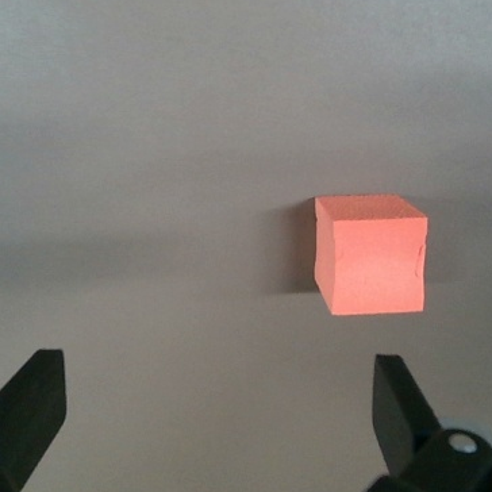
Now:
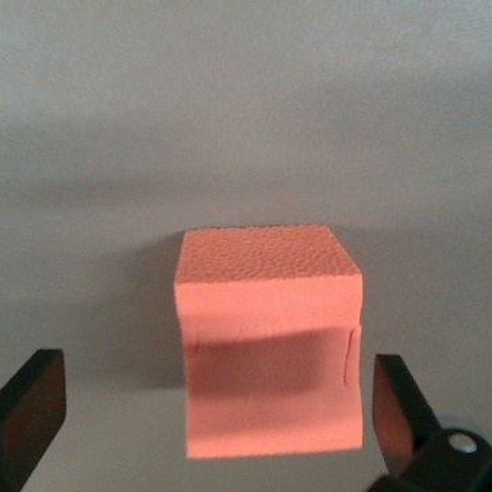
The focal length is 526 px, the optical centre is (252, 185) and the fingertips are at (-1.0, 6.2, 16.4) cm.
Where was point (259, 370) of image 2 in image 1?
[372, 268]
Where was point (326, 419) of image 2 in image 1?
[405, 295]
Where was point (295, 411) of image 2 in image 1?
[390, 290]
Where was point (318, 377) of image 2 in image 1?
[402, 272]
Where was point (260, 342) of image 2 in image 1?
[373, 253]
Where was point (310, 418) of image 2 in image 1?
[397, 294]
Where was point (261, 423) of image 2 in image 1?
[373, 296]
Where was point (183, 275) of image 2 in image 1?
[333, 218]
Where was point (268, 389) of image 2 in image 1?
[376, 279]
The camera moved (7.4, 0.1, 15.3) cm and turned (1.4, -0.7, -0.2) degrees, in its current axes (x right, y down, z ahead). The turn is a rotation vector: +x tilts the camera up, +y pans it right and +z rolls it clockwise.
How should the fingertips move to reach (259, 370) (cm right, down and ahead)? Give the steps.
Match in image 1: (372, 268)
Lens distortion: small
With the camera's turn undone = (372, 268) rotated by (-1.4, 0.7, 0.2) degrees = (379, 282)
Parallax in x = 379 − 259 = 120 px
Pixels from centre = 379 − 252 = 127 px
Depth = (focal length × move right − pixels from centre × move ahead) / parallax = (526 × 7.4 − 127 × 15.3) / 120 = (3892.4 − 1943.1) / 120 = 1949.3 / 120 = 16.2 cm
Right of the camera = (x − centre x) × depth / focal length = (259 − 252) × 16.2 / 526 = 0.2 cm
Down from the camera = (y − centre y) × depth / focal length = (370 − 185) × 16.2 / 526 = 5.7 cm
From the fingertips = (right, down, depth) − fingertips = (0.2, 5.7, 16.2) − (-1.0, 6.2, 16.4) = (1.2, -0.5, -0.2) cm
Between the fingers? yes
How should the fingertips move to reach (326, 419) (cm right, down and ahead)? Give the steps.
Match in image 1: (405, 295)
Lens distortion: small
With the camera's turn undone = (405, 295) rotated by (-1.4, 0.7, 0.2) degrees = (412, 309)
Parallax in y = 309 − 419 = -110 px
Pixels from centre = 309 − 185 = 124 px
Depth = (focal length × move down − pixels from centre × move ahead) / parallax = (526 × 0.1 − 124 × 15.3) / (-110) = (52.6 − 1897.2) / (-110) = -1844.6 / (-110) = 16.8 cm
Right of the camera = (x − centre x) × depth / focal length = (326 − 252) × 16.8 / 526 = 2.4 cm
Down from the camera = (y − centre y) × depth / focal length = (419 − 185) × 16.8 / 526 = 7.5 cm
From the fingertips = (right, down, depth) − fingertips = (2.4, 7.5, 16.8) − (-1.0, 6.2, 16.4) = (3.4, 1.3, 0.4) cm
Between the fingers? maybe
